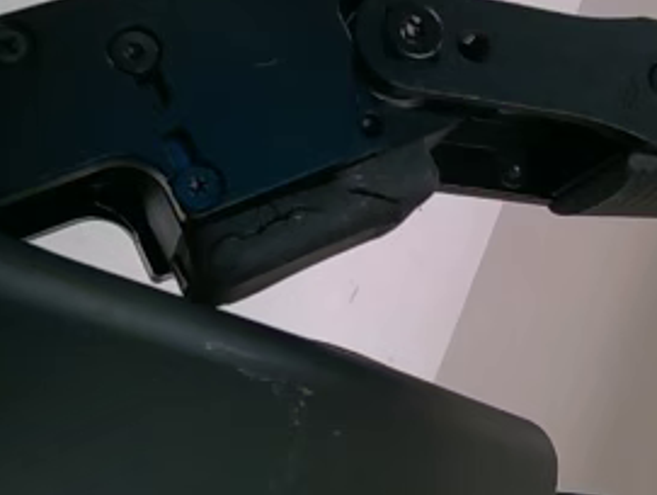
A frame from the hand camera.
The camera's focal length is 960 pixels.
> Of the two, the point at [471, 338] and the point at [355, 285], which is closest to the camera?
That's the point at [355, 285].
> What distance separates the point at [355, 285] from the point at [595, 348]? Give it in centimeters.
About 27.4 centimeters, straight-line.
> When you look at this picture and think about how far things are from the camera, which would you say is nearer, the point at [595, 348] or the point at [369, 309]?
It's the point at [369, 309].
